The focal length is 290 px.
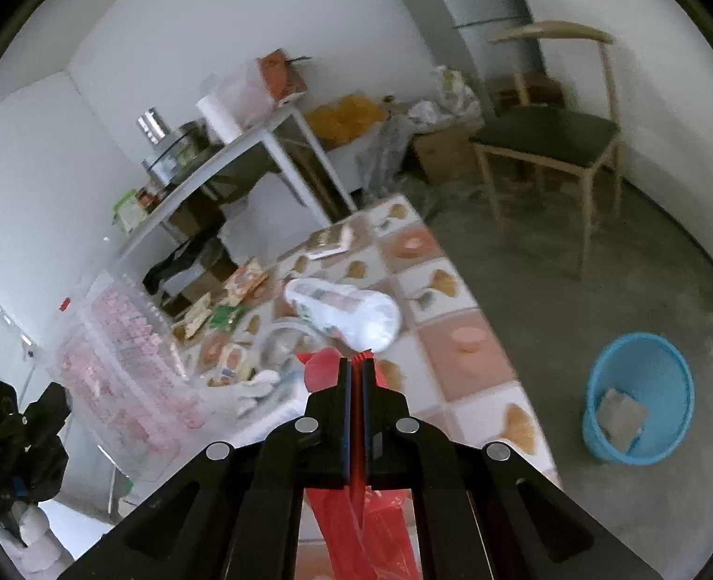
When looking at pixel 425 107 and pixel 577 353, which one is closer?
pixel 577 353

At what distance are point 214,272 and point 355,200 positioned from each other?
0.841 metres

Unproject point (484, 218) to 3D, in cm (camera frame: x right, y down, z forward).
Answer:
(50.4, -28.7, 104.3)

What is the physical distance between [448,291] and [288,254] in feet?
1.095

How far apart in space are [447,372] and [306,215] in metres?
1.370

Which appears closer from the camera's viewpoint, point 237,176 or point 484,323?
point 484,323

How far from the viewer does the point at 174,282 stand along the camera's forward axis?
1256 millimetres

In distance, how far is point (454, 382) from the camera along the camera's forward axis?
0.737 feet

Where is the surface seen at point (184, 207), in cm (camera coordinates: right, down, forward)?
(-113.7, -55.1, 161.0)

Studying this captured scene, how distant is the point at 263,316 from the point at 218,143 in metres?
0.653

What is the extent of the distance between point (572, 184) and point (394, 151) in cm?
81.7

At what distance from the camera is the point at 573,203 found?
0.855 m

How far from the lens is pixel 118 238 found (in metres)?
1.658

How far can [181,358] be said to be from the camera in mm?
484

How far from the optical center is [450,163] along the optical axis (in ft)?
4.168

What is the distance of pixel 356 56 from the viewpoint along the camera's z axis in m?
1.472

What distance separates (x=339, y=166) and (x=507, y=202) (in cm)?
91.1

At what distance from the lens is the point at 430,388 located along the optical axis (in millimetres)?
230

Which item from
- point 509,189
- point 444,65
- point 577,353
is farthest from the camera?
point 444,65

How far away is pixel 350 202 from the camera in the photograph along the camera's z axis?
147.3cm

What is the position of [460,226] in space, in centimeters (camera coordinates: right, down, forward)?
(40.9, -25.2, 107.5)

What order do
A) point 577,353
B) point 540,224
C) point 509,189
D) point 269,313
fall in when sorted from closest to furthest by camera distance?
point 269,313 < point 577,353 < point 540,224 < point 509,189
